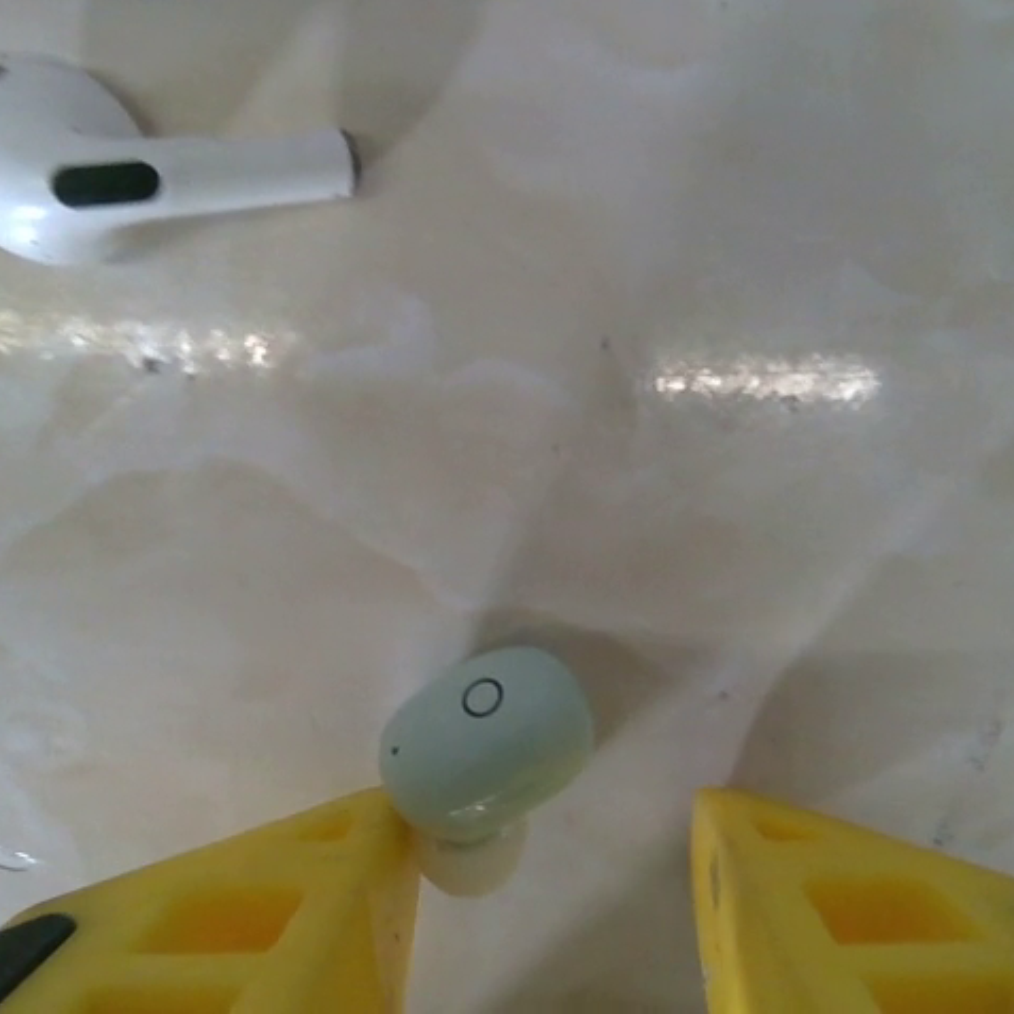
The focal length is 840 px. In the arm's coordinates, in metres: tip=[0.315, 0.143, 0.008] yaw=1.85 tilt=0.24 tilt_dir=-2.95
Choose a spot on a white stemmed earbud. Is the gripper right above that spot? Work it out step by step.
White stemmed earbud: pixel (105, 177)
Spot straight below the gripper: (556, 823)
Gap right in the picture ≈ -0.036 m
Gap up in the picture ≈ 0.066 m
Picture right, in the arm's axes = (cos(yaw), sin(yaw)) = (cos(1.85), sin(1.85)) = (-0.276, 0.961)
Picture up, in the arm's axes = (-sin(yaw), cos(yaw)) = (-0.961, -0.276)
Move = gap right × picture right + gap up × picture up = -0.036 × (-0.276, 0.961) + 0.066 × (-0.961, -0.276) = (-0.053, -0.053) m
New position = tip + move = (0.315, 0.143) + (-0.053, -0.053) = (0.262, 0.090) m
Distance to move = √((-0.053)² + (-0.053)²) = 0.075 m
Lined up (within 0.02 m)? 0.075 ≥ 0.02, so no
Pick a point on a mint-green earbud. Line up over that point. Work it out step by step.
Mint-green earbud: pixel (487, 736)
Spot straight below the gripper: (556, 823)
Gap right in the picture ≈ -0.008 m
Gap up in the picture ≈ 0.016 m
Picture right, in the arm's axes = (cos(yaw), sin(yaw)) = (cos(1.85), sin(1.85)) = (-0.276, 0.961)
Picture up, in the arm's axes = (-sin(yaw), cos(yaw)) = (-0.961, -0.276)
Move = gap right × picture right + gap up × picture up = -0.008 × (-0.276, 0.961) + 0.016 × (-0.961, -0.276) = (-0.013, -0.012) m
New position = tip + move = (0.315, 0.143) + (-0.013, -0.012) = (0.302, 0.131) m
Distance to move = √((-0.013)² + (-0.012)²) = 0.018 m
Lined up to begin with (within 0.02 m)? 0.018 < 0.02, so yes
